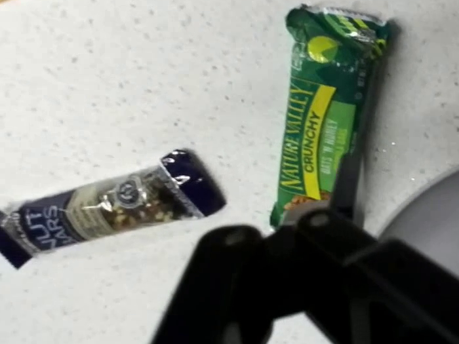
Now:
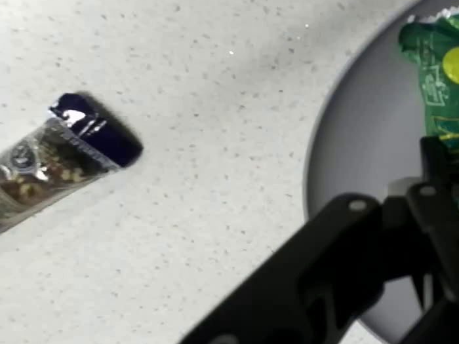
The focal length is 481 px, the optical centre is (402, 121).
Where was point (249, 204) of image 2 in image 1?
hidden
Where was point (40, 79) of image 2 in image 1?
[156, 131]
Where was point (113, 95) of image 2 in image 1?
[214, 158]
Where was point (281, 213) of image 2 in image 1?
hidden
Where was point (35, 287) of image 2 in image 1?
[94, 291]
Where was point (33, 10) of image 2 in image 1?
[170, 81]
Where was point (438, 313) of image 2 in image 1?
on the gripper
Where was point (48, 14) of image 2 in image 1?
[181, 86]
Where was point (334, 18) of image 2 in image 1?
[418, 143]
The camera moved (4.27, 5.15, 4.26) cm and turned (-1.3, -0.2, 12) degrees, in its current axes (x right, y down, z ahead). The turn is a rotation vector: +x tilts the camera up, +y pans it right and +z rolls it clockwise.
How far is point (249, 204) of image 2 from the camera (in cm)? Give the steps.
In image 1: hidden, so can't triangulate
Estimated depth ≈ 26.8 cm
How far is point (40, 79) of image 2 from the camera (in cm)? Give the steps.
In image 1: (156, 131)
Lens distortion: small
With the camera's turn undone = (156, 131) rotated by (1.3, 0.2, -12) degrees = (165, 171)
Disparity in x = 165 − 40 = 125 px
Pixels from centre = 165 − 402 = -237 px
Depth = (focal length × move right − pixels from centre × move ahead) ÷ disparity = (481 × 4.27 − (-237) × 4.26) ÷ 125 = (2053.87 − (-1009.62)) ÷ 125 = 3063.49 ÷ 125 = 24.5 cm
